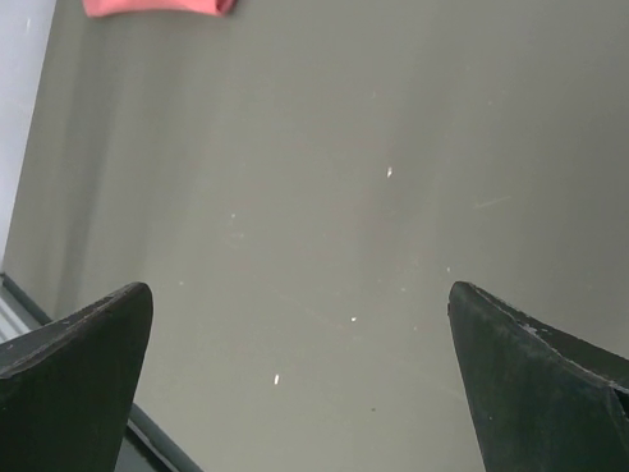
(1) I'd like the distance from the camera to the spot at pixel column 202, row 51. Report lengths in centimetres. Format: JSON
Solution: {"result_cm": 49}
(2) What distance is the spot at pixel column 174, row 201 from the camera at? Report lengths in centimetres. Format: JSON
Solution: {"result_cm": 50}
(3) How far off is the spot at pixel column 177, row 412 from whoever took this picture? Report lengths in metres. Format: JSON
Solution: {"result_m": 0.48}
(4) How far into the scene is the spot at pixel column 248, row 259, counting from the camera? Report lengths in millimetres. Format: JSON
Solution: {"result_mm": 431}
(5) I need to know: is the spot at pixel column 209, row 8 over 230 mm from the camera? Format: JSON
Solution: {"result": true}
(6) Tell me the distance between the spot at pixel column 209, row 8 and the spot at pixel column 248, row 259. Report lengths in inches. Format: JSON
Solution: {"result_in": 10}
